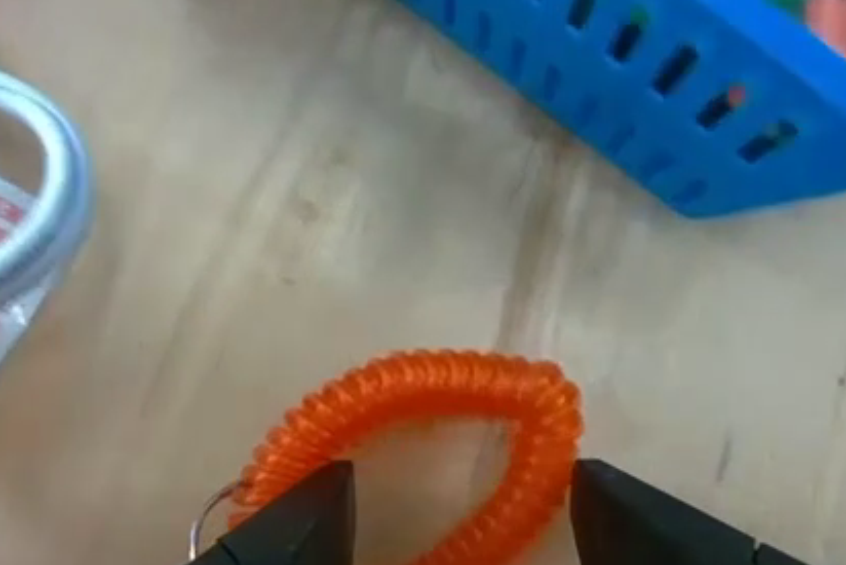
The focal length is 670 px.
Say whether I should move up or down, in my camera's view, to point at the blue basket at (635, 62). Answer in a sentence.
Shift up, then it points at the blue basket at (635, 62).

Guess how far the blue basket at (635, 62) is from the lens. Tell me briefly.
85 mm from the camera.

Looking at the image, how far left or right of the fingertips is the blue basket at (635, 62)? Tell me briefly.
19 mm right.

